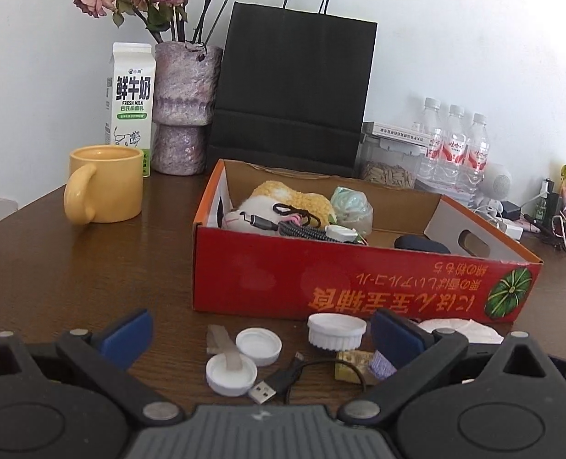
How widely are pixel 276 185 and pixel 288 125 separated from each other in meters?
0.215

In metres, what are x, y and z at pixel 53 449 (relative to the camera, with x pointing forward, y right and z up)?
(0.039, -0.038, -0.038)

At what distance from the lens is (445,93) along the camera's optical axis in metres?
0.641

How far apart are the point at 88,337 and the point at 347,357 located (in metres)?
0.166

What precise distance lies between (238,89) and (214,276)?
0.412 m

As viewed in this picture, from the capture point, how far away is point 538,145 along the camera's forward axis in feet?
2.215

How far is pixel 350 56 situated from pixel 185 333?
1.644 feet

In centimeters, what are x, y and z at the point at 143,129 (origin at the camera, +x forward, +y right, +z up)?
(52.2, -23.1, 16.8)

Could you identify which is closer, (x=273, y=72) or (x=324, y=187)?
(x=324, y=187)

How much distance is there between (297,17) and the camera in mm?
506

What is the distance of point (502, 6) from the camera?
0.555 metres

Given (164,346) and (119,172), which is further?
(119,172)

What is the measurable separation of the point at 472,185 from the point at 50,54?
101.0cm

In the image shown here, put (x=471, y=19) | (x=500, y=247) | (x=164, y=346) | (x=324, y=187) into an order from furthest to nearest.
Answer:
1. (x=471, y=19)
2. (x=324, y=187)
3. (x=500, y=247)
4. (x=164, y=346)

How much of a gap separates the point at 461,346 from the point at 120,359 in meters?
0.107

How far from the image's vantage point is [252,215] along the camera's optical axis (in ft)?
1.011

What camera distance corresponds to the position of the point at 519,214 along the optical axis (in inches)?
26.94

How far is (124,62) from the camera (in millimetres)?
459

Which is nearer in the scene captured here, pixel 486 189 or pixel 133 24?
pixel 133 24

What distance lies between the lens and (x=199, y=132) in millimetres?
584

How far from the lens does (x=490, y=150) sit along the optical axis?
2.246 feet

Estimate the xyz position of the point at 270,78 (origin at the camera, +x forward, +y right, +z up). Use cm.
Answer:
(53.9, -1.8, 25.5)

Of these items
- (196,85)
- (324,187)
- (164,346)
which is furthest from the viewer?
(196,85)
